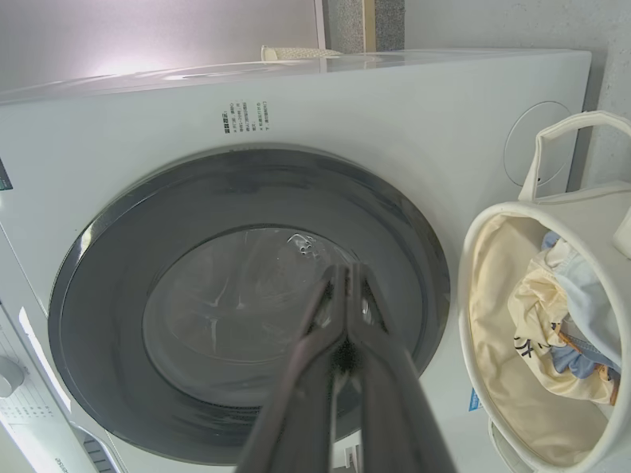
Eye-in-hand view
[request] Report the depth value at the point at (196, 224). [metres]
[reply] 0.424 m
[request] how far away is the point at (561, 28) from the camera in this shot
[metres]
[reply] 0.528 m
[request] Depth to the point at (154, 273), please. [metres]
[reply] 0.450 m
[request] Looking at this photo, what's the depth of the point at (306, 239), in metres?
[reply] 0.510 m
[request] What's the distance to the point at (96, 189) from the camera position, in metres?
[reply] 0.420 m
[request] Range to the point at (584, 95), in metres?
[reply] 0.473 m
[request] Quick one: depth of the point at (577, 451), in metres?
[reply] 0.417 m
